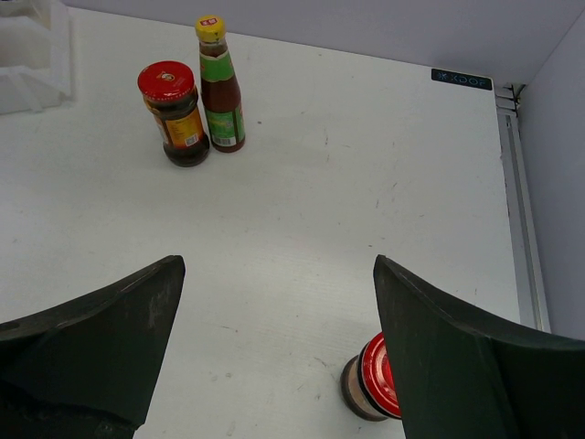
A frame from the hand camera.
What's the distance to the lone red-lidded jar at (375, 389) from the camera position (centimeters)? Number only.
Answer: 26.7
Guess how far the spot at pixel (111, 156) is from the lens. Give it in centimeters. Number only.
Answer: 53.1
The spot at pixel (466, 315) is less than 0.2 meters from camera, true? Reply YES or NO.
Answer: YES.
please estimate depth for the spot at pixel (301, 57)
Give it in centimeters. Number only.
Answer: 66.0
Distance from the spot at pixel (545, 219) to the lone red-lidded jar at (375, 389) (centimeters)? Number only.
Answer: 42.4
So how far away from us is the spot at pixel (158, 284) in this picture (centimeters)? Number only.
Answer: 12.3
